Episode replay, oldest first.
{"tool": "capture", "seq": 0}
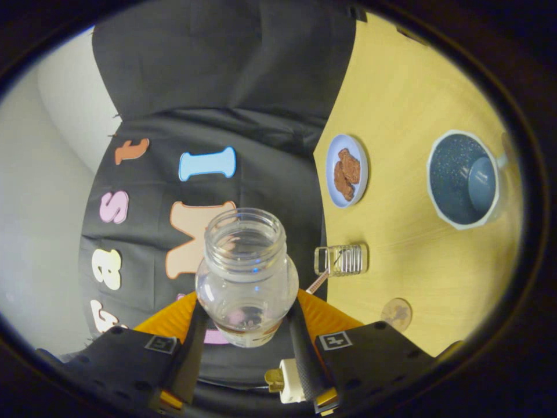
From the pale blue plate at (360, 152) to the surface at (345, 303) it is 0.416 m.
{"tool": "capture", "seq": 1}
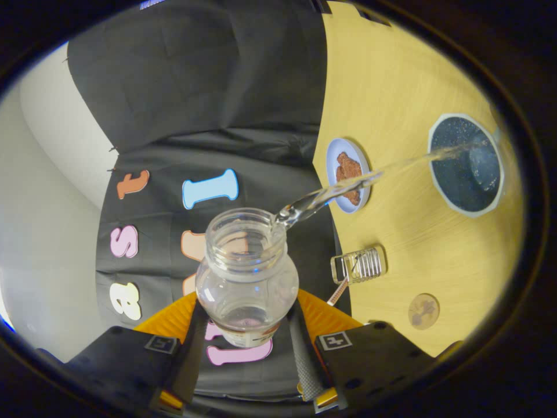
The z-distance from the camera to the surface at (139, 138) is 0.992 m.
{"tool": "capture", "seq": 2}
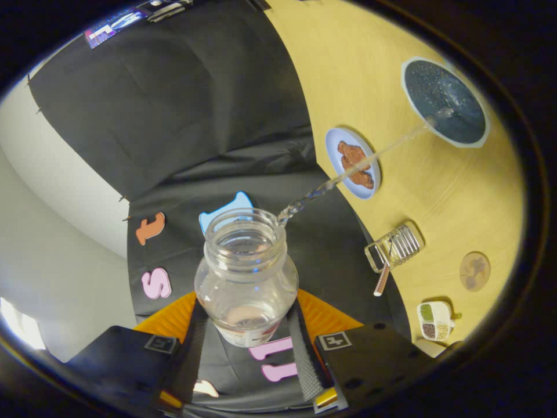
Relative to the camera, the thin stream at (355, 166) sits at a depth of 0.412 m.
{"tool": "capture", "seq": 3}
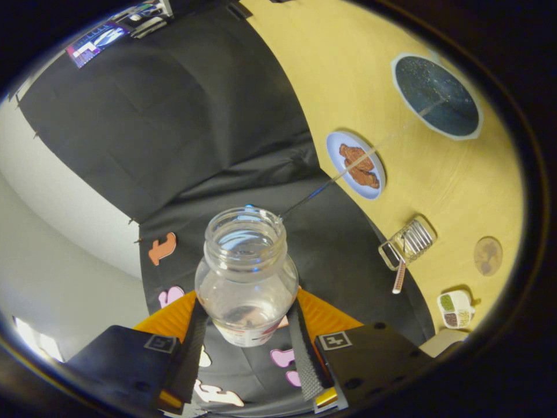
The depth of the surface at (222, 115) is 0.887 m.
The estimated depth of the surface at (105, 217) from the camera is 1.107 m.
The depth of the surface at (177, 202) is 1.227 m.
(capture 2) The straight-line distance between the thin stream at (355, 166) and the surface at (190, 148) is 1.004 m.
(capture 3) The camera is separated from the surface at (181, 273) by 0.873 m.
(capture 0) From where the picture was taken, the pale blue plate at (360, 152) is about 0.374 m away.
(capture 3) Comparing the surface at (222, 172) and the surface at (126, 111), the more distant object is the surface at (222, 172).
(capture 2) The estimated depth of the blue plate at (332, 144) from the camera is 0.493 m.
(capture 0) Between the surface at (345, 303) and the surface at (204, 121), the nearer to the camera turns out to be the surface at (345, 303).
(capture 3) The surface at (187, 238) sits 1.000 m from the camera.
